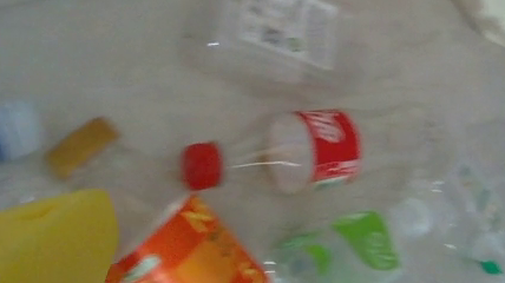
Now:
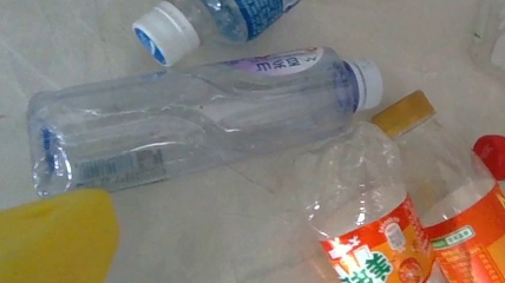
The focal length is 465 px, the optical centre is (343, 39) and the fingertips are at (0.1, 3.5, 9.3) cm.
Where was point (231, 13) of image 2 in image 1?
out of view
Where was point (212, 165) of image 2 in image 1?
out of view
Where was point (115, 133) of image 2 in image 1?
out of view
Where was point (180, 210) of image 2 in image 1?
out of view
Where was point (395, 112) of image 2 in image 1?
[64, 150]
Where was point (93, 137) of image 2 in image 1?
out of view
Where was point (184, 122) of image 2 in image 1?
out of view
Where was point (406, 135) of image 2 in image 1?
[82, 171]
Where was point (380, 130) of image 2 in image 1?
[45, 173]
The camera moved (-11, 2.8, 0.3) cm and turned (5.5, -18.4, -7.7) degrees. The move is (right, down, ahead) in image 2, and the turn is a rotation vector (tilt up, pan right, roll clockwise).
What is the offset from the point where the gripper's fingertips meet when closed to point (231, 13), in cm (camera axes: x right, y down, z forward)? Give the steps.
Same point in image 1: out of view, so can't triangulate
Depth by eye ~ 24.7 cm
Right of the camera = (x - centre x) * depth / focal length = (231 - 343) * 24.7 / 465 = -5.9 cm
Down from the camera = (y - centre y) * depth / focal length = (13 - 39) * 24.7 / 465 = -1.4 cm
From the fingertips = (right, down, depth) - fingertips = (-5.9, -1.4, 24.7) - (0.1, 3.5, 9.3) = (-6.0, -4.9, 15.4) cm
Would closing now pinch that exact spot? no
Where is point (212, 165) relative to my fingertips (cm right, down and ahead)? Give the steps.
Same point in image 1: out of view, so can't triangulate
Depth by eye ~ 23.4 cm
Right of the camera = (x - centre x) * depth / focal length = (212 - 343) * 23.4 / 465 = -6.6 cm
Down from the camera = (y - centre y) * depth / focal length = (165 - 39) * 23.4 / 465 = 6.3 cm
From the fingertips = (right, down, depth) - fingertips = (-6.6, 6.3, 23.4) - (0.1, 3.5, 9.3) = (-6.7, 2.8, 14.1) cm
Would closing now pinch that exact spot? no
